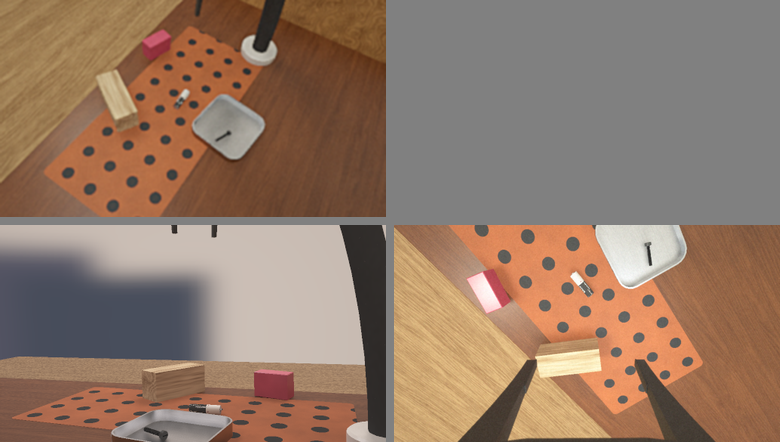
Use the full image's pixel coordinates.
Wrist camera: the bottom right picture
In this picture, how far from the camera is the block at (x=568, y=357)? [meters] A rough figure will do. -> 0.40 m.
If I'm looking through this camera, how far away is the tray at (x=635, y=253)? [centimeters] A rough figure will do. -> 38 cm.
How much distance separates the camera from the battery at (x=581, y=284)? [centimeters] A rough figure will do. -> 39 cm.
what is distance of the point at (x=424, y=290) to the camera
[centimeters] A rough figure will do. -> 104 cm.
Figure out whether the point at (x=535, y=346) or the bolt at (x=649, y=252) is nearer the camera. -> The bolt at (x=649, y=252).
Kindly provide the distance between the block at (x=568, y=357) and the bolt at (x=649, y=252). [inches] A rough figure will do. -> 9 in.
